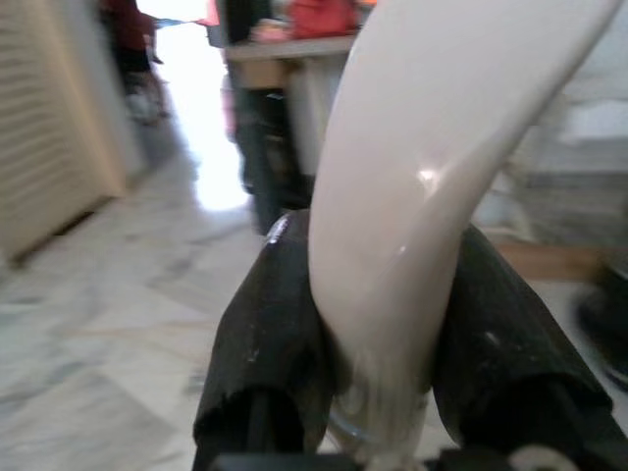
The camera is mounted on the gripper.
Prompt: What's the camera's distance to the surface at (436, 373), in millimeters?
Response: 69 mm

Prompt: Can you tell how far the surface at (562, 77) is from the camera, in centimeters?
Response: 7.2 cm

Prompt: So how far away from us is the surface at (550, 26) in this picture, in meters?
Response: 0.070 m

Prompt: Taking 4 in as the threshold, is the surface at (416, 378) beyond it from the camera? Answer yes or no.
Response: no

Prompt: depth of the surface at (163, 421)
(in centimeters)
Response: 90.6 cm

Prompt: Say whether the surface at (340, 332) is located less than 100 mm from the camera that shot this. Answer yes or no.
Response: yes

